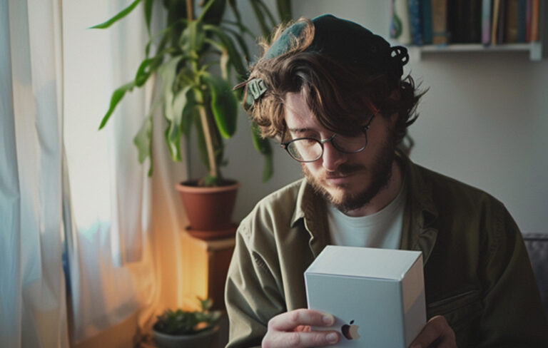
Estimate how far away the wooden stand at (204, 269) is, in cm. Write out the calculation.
Opposite edges: (185, 229), (185, 307)
Real size ≈ 30.0 cm
Size in the image = 307 − 229 = 78 px
Focal length ≈ 610 px
Distance = focal length × real size ÷ size in the image = 610 × 30.0 ÷ 78 = 234.6 cm
